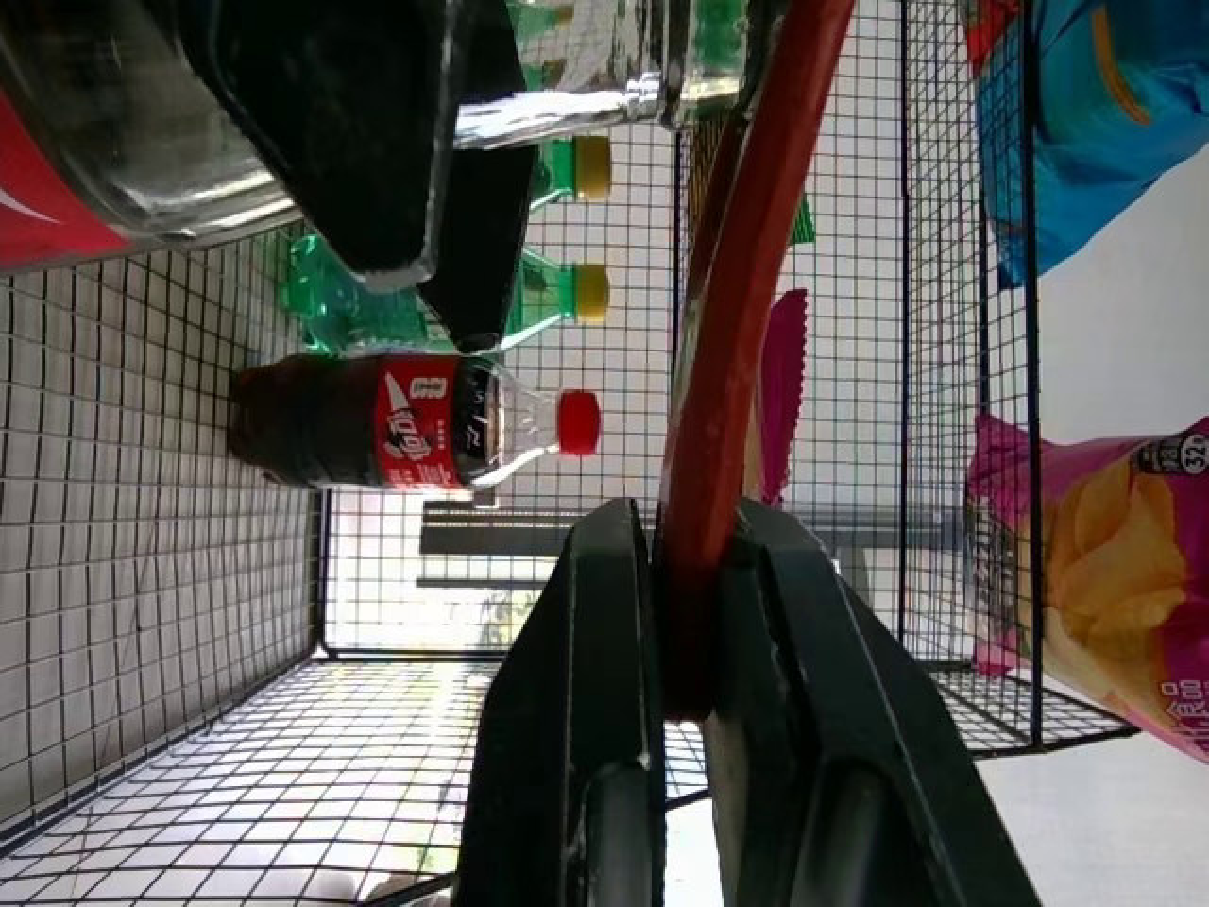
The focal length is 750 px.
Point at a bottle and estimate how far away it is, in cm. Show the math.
Position in the image: (401, 420)
Endpoints: (235, 421), (599, 421)
Apparent size = 599 - 235 = 364 px
Real size ≈ 15.0 cm
Depth = focal length · real size / apparent size = 750 · 15.0 / 364 = 30.9 cm
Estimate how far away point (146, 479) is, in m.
0.25
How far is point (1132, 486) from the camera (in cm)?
27.1
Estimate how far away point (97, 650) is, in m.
0.22
